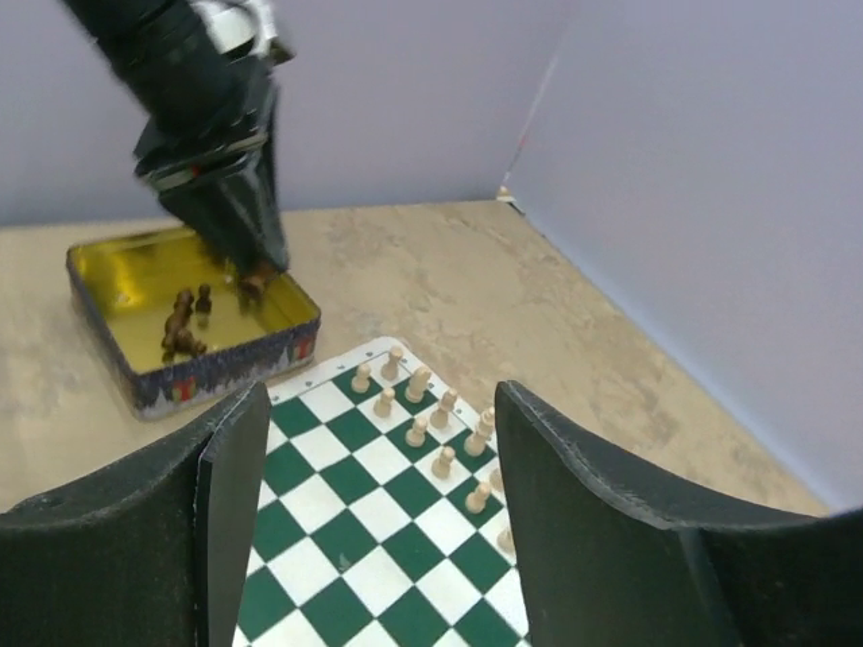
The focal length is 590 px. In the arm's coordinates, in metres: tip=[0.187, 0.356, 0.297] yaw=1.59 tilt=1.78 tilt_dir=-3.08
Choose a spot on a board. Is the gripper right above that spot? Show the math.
Board: at (382, 569)
Where the gripper would land: below the image
Gap right in the image ≈ 0.063 m
Gap up in the image ≈ 0.110 m
Image right, in the arm's axes = (cos(yaw), sin(yaw)) = (cos(1.59), sin(1.59)) = (-0.019, 1.000)
Image up, in the arm's axes = (-sin(yaw), cos(yaw)) = (-1.000, -0.019)
Move = gap right · image right + gap up · image up = 0.063 · (-0.019, 1.000) + 0.110 · (-1.000, -0.019) = (-0.111, 0.061) m
Goal = tip + move = (0.187, 0.356) + (-0.111, 0.061) = (0.076, 0.417) m
Distance to move = √((-0.111)² + 0.061²) = 0.127 m
Lined up (within 0.02 m)? 0.127 ≥ 0.02, so no
